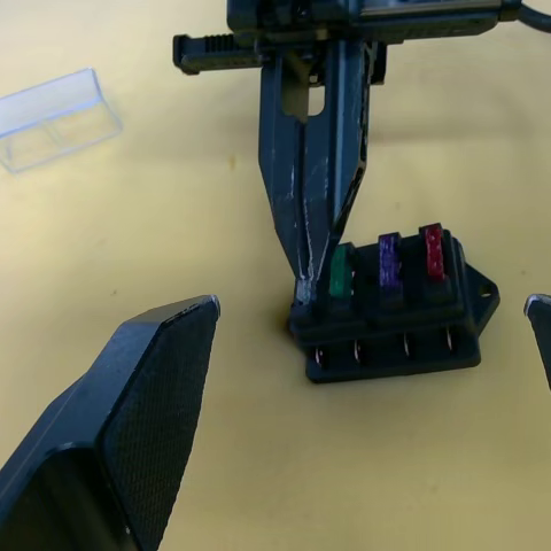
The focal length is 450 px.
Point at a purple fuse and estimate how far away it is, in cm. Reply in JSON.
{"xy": [390, 281], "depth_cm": 14.4}
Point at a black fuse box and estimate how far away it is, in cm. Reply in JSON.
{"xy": [401, 307], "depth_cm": 14.4}
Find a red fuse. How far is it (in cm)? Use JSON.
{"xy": [434, 232], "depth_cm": 14.8}
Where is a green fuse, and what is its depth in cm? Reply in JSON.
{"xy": [342, 274], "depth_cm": 15.1}
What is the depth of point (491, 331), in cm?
16.7
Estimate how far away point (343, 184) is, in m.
0.14
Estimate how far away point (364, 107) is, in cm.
14.9
